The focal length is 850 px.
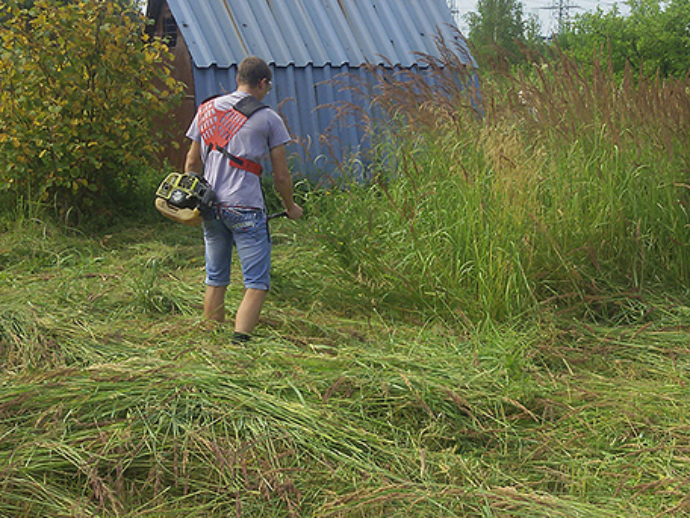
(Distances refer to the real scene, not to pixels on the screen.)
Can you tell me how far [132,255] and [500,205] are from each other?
3612 millimetres

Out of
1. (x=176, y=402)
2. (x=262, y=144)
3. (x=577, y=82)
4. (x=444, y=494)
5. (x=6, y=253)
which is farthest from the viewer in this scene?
(x=6, y=253)

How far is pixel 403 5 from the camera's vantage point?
1165cm

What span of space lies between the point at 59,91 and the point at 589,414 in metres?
5.88

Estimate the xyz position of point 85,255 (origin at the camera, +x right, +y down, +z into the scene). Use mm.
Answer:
(-2202, -32, 7262)

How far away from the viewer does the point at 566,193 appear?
5.15 m

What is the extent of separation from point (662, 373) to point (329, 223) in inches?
91.1

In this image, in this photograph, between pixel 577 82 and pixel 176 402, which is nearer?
pixel 176 402

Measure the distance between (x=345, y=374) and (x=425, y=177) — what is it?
198 centimetres

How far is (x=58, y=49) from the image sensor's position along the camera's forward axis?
7.71 m

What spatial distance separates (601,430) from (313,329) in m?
1.88

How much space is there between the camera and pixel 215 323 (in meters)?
4.85

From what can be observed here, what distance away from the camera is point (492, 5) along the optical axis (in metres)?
54.3

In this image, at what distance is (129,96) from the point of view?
7913 mm

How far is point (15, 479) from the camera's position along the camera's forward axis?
297 centimetres

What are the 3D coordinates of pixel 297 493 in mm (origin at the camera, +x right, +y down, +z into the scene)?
(-165, 810, 2958)

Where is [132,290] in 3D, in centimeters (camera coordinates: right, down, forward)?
(-144, 21, 581)

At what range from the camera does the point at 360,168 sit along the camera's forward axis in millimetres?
6163

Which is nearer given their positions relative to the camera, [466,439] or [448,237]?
[466,439]

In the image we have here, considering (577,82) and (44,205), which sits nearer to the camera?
(577,82)

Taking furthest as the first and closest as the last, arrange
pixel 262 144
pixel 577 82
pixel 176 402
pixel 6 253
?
pixel 6 253
pixel 577 82
pixel 262 144
pixel 176 402

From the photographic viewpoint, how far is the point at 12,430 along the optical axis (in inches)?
129

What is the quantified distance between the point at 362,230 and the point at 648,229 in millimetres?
1785
